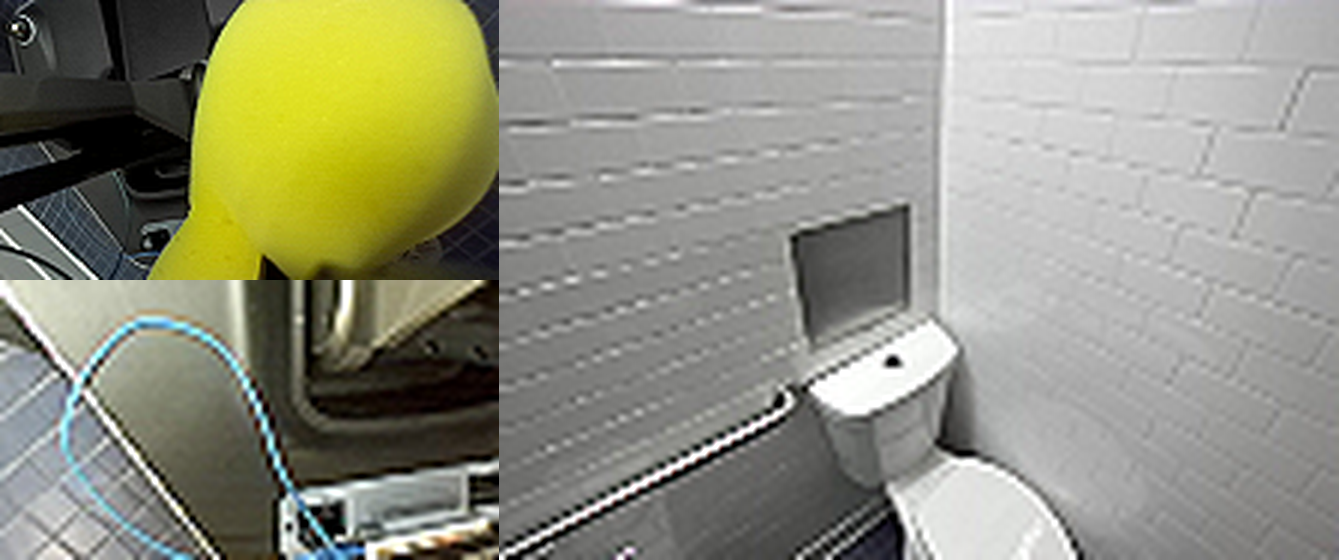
Give the depth of pixel <88, 465> relative to the camera. Reply in plain English. The estimated depth of pixel <88, 465> from the camera is 68.6 cm.
What is the distance between the camera and pixel <51, 331>? Reply in plain English. From where the picture was taken, pixel <51, 331> is about 34.8 cm away.
Going by depth from the camera, is pixel <331, 550> the nearer one relative to pixel <106, 465>? Return a boolean. true
Judging by depth only, is pixel <276, 544> nearer to the viewer than pixel <124, 502>? Return a boolean. true
At what distance from the camera does pixel <3, 392> appear? Reply in plain English. The distance from the camera to pixel <3, 392> is 63.9 cm.
How much is the distance from pixel <331, 550> to pixel <51, 331>? Reply in plain English. The direct distance between pixel <331, 550> and pixel <51, 331> works out to 25.1 cm.
how far between pixel <106, 465> and pixel <124, 502>
Reply in plain English. A straight line from pixel <106, 465> to pixel <124, 502> would be 5.4 cm long.
